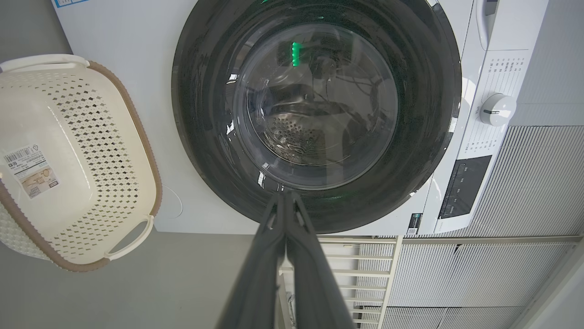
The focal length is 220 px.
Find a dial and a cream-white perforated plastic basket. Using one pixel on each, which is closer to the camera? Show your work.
Dial: pixel (497, 108), depth ≈ 32.6 cm
Cream-white perforated plastic basket: pixel (80, 181), depth ≈ 40.4 cm
Compare the depths: 32.6 < 40.4
Answer: dial
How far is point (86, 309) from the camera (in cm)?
38.9
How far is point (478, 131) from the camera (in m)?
0.361
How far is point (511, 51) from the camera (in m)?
0.304
